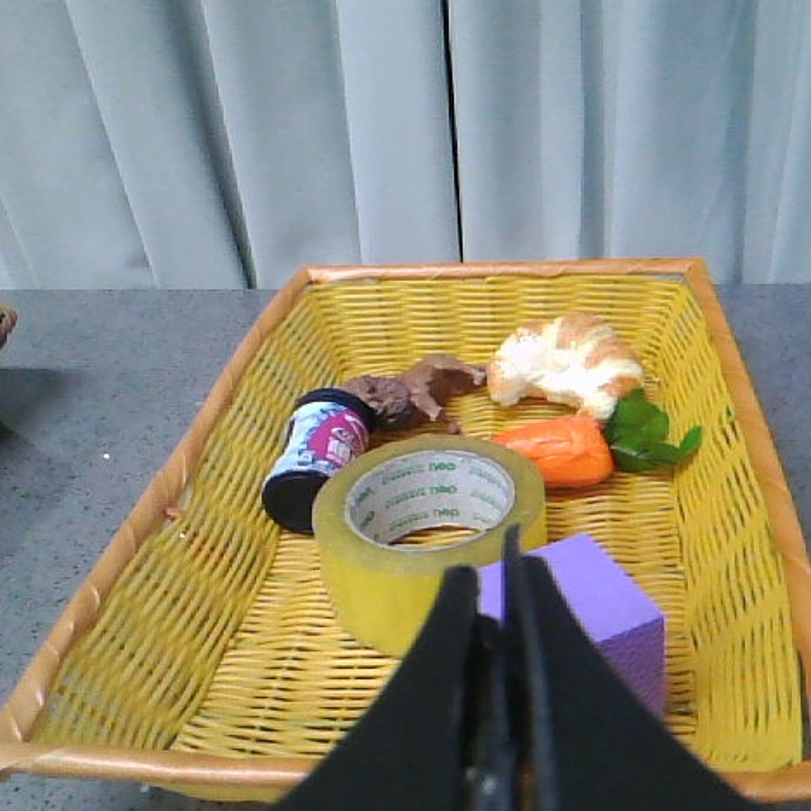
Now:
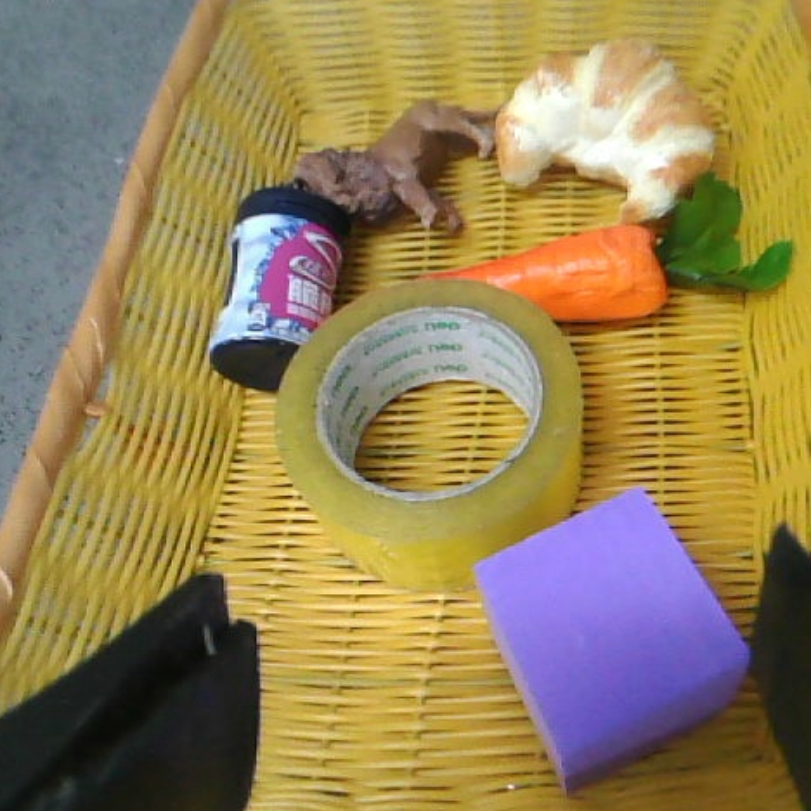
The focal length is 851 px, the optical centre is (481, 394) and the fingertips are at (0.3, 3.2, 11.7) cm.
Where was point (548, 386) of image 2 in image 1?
[519, 490]
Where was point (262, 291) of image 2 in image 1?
[310, 444]
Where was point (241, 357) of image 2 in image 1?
[288, 486]
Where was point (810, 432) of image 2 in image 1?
[719, 536]
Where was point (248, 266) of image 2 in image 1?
[301, 431]
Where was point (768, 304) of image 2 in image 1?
[688, 472]
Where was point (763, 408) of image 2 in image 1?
[688, 540]
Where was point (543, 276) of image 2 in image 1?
[519, 446]
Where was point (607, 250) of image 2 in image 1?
[567, 428]
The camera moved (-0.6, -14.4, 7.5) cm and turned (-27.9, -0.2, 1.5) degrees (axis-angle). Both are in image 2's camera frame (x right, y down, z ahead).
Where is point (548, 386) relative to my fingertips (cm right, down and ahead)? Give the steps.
In image 1: (519, 490)
Lens distortion: small
Corrected for the turn = (519, 490) rotated by (27.9, 0.2, -1.5) degrees = (522, 58)
Parallax in y = 58 - 386 = -328 px
Pixels from centre = 58 - 394 = -336 px
Depth = (focal length · move down - pixels from centre · move ahead) / parallax = (851 · (-14.4) - (-336) · 7.5) / (-328) = (-12254.4 - (-2520)) / (-328) = -9734.4 / (-328) = 29.7 cm
Right of the camera = (x - centre x) · depth / focal length = (548 - 481) · 29.7 / 851 = 2.3 cm
Down from the camera = (y - centre y) · depth / focal length = (386 - 394) · 29.7 / 851 = -0.3 cm
Offset = (right, down, depth) - fingertips = (2.3, -0.3, 29.7) - (0.3, 3.2, 11.7) = (2.0, -3.5, 18.0) cm
Would closing now pinch that exact spot? no
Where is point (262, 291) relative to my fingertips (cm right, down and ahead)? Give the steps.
In image 1: (310, 444)
Lens distortion: small
Corrected for the turn = (310, 444) rotated by (27.9, 0.2, -1.5) degrees = (293, 11)
Parallax in y = 11 - 291 = -280 px
Pixels from centre = 11 - 394 = -383 px
Depth = (focal length · move down - pixels from centre · move ahead) / parallax = (851 · (-14.4) - (-383) · 7.5) / (-280) = (-12254.4 - (-2872.5)) / (-280) = -9381.9 / (-280) = 33.5 cm
Right of the camera = (x - centre x) · depth / focal length = (262 - 481) · 33.5 / 851 = -8.6 cm
Down from the camera = (y - centre y) · depth / focal length = (291 - 394) · 33.5 / 851 = -4.1 cm
Offset = (right, down, depth) - fingertips = (-8.6, -4.1, 33.5) - (0.3, 3.2, 11.7) = (-8.9, -7.3, 21.8) cm
Would closing now pinch that exact spot? no
